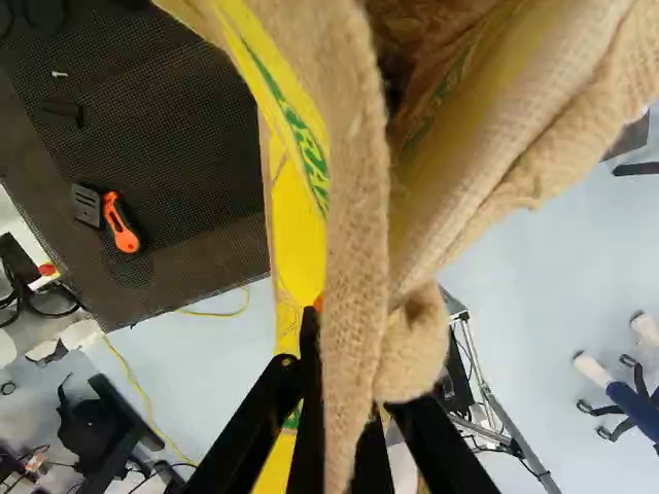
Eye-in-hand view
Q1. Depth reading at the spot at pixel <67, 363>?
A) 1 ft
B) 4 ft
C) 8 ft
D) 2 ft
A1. B

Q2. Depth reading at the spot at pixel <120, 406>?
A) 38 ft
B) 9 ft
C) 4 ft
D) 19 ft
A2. C

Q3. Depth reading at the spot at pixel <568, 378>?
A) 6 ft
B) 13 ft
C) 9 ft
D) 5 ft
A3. D

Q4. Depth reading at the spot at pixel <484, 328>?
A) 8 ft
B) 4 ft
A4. B

